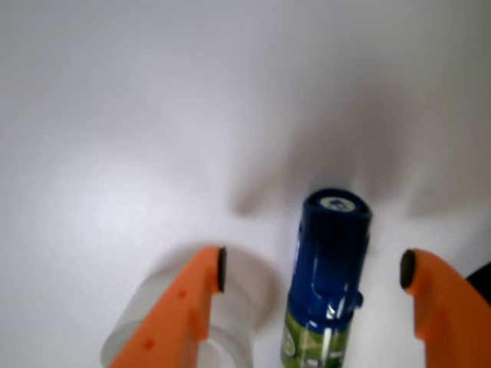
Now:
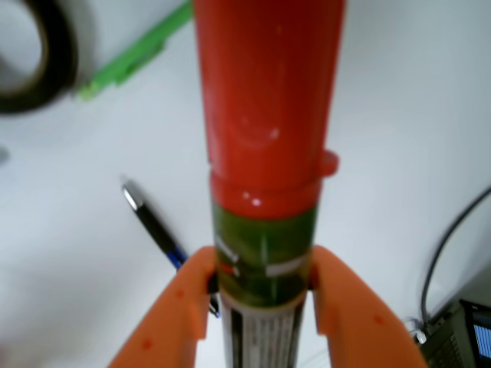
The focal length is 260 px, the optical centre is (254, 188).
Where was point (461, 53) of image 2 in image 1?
out of view
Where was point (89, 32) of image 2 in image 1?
out of view
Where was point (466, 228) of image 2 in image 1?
out of view
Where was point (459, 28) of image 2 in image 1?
out of view
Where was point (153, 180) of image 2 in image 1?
out of view
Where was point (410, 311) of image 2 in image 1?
out of view
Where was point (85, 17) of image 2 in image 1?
out of view
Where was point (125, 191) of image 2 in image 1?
out of view
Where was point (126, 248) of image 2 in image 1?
out of view
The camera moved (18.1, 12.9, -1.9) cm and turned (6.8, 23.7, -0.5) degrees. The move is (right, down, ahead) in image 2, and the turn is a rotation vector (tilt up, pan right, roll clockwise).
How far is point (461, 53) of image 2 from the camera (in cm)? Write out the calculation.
In image 1: out of view, so can't triangulate
Depth ~ 24.0 cm
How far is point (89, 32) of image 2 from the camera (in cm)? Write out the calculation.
In image 1: out of view, so can't triangulate
Depth ~ 13.9 cm
